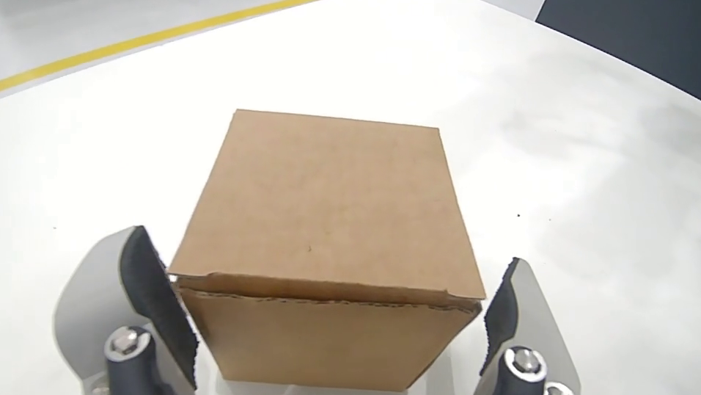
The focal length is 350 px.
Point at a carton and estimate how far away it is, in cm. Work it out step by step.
Position in the image: (326, 249)
Edges: (181, 240), (476, 264)
Apparent size = √((476 − 181)² + (264 − 240)²) = 296 px
True size ≈ 8.1 cm
Depth = focal length × true size / apparent size = 350 × 8.1 / 296 = 9.6 cm
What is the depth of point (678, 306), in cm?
19.4
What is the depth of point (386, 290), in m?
0.09
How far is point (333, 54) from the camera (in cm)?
34.0
